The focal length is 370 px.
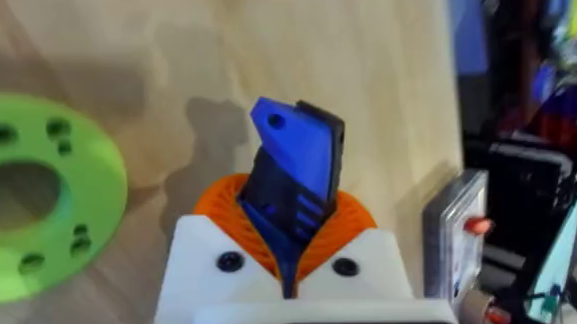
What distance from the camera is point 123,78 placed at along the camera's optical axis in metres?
0.183

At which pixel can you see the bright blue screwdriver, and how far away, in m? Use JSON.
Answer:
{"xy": [293, 171], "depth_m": 0.165}

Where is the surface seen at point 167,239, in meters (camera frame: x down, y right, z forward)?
(0.046, -0.071, 0.215)

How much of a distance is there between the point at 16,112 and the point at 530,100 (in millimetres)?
1341

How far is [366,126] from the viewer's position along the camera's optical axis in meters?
0.347

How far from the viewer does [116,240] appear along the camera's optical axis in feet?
0.634

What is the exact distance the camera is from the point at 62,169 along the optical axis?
5.95 inches

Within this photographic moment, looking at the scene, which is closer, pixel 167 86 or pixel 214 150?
pixel 167 86

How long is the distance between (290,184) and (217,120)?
83 mm

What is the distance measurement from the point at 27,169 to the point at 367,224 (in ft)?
0.491

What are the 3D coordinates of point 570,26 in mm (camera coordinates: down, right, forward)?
(-393, 815, 1071)

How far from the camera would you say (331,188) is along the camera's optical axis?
0.167m

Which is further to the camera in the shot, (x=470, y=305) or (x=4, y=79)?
(x=470, y=305)

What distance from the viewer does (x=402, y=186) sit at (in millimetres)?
421

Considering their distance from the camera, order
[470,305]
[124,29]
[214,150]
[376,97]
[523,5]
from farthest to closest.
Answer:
1. [523,5]
2. [470,305]
3. [376,97]
4. [214,150]
5. [124,29]

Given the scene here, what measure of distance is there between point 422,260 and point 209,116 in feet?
1.313

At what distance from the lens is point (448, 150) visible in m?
0.501

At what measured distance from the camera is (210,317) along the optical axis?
101 millimetres
